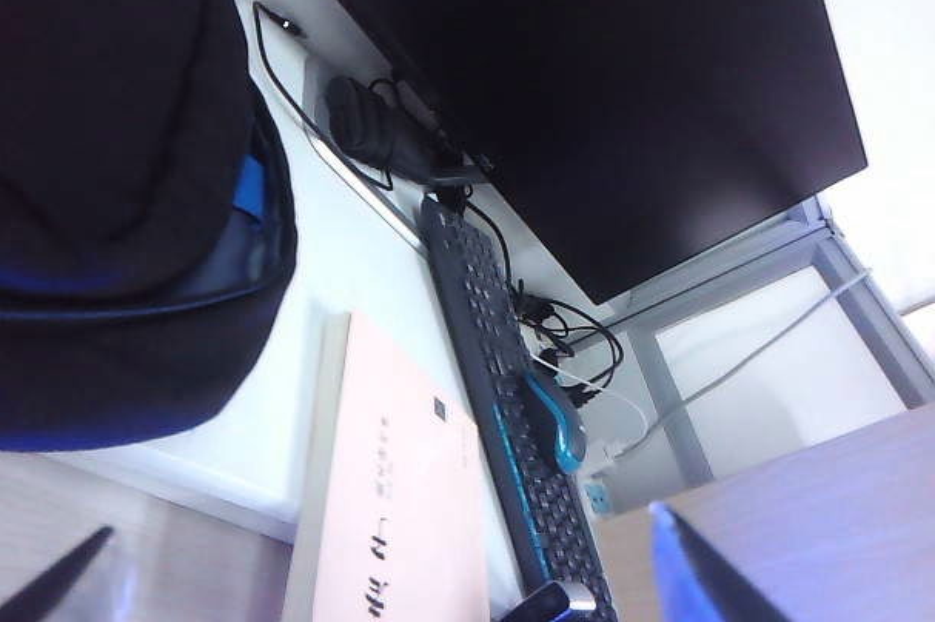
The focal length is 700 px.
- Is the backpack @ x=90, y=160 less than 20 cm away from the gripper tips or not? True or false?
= True
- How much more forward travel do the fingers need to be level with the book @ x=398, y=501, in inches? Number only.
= 8.7
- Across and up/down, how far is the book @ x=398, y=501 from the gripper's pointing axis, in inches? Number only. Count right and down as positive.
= -1.0, 9.5
